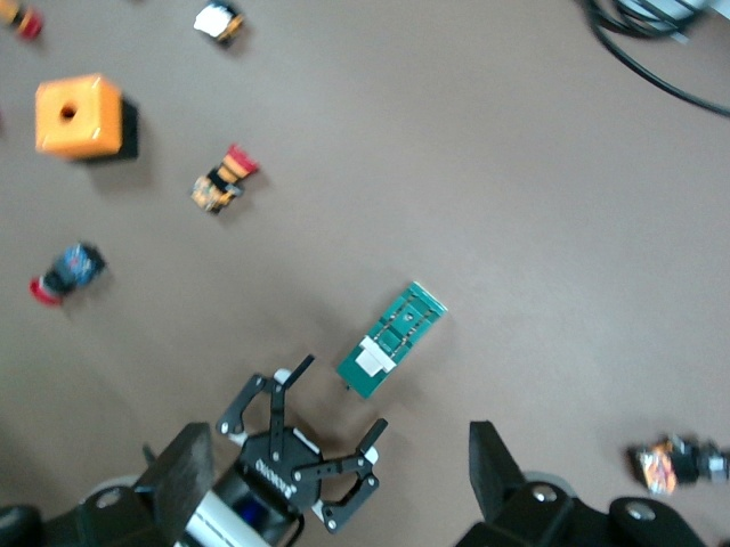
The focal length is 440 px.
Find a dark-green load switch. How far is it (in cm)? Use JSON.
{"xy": [414, 312], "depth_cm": 41.5}
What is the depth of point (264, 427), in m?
0.47
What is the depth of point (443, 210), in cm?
46.4
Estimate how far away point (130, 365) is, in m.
0.51
